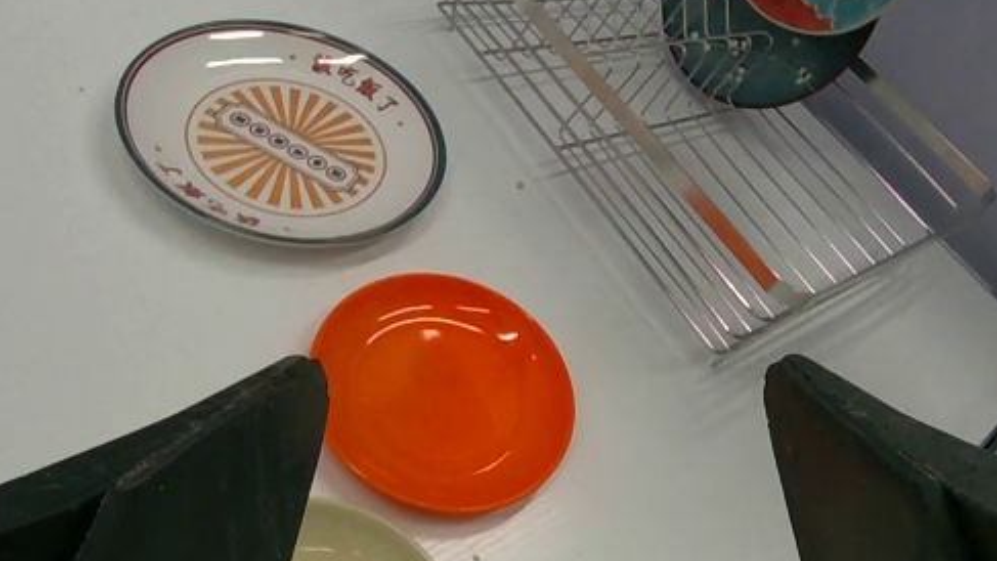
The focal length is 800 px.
**Relative to where the hand is now, is the white sunburst plate @ <277, 132> left or right?**
left

**Quick one: lateral offset from the jaws to the orange-red plate @ <451, 383> (millimetres)?**
left by 65 millimeters

**By how much should the gripper move forward to bring its tips level with the white sunburst plate @ <277, 132> (millimetres)?**
about 320 millimeters

